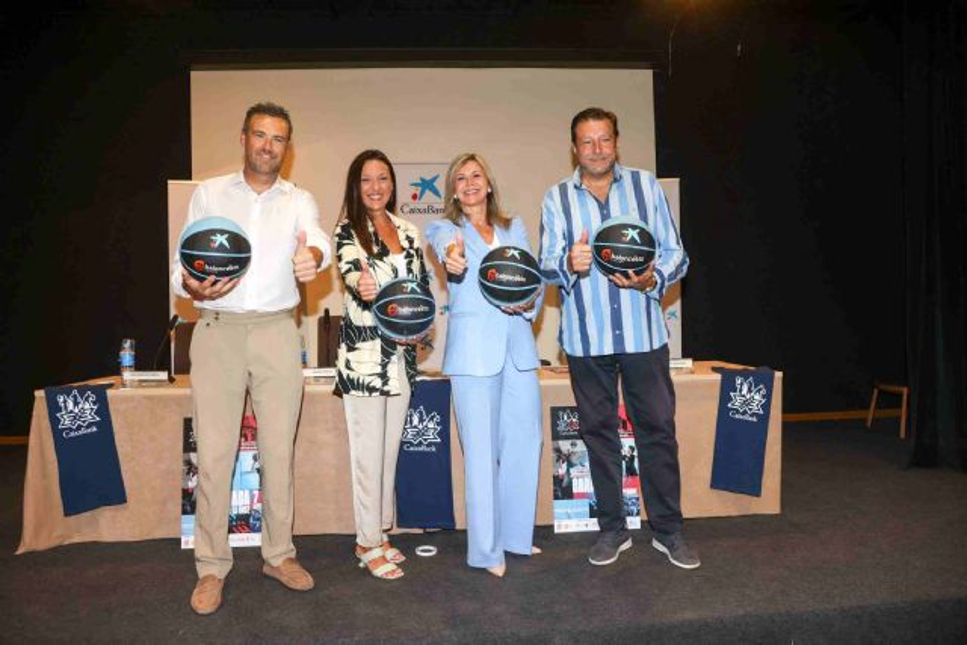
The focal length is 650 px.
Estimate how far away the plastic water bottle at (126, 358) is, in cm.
361.5
